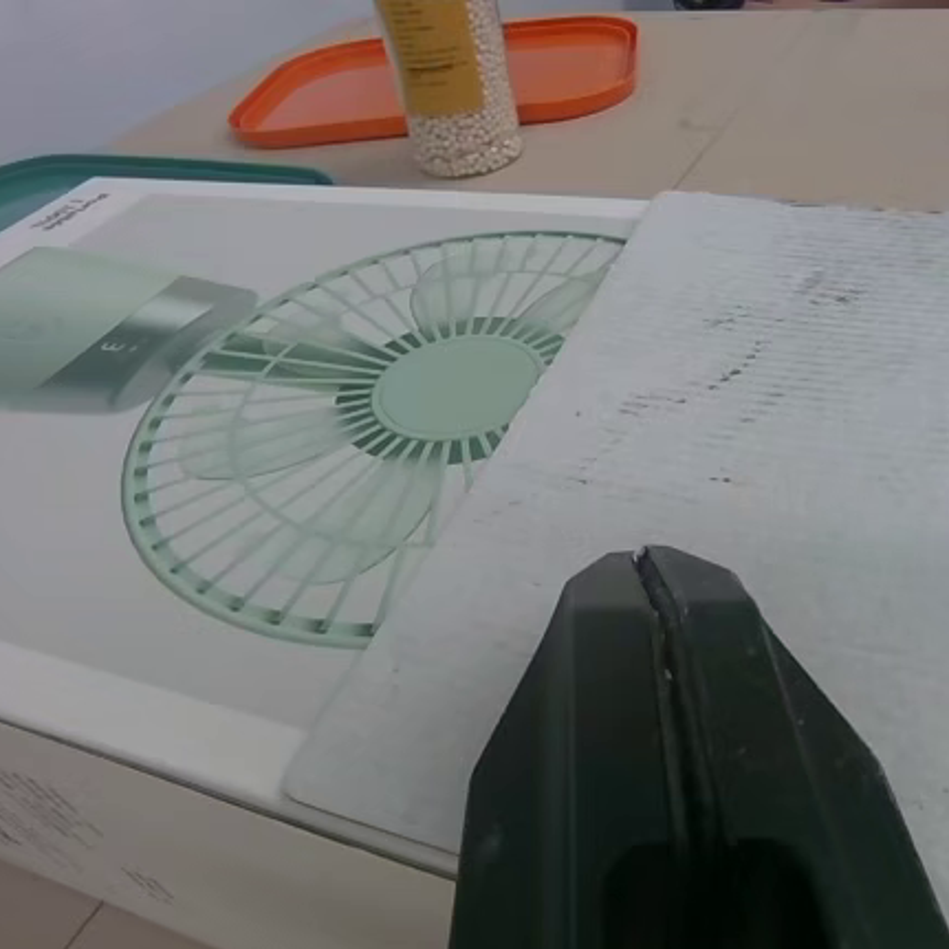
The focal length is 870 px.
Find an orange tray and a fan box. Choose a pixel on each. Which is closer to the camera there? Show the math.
Orange tray: at (577, 49), depth ≈ 58.5 cm
Fan box: at (223, 399), depth ≈ 15.7 cm
Depths: 15.7 < 58.5
Answer: fan box
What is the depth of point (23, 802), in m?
0.14
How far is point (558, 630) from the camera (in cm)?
8.3
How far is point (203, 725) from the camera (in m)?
0.11
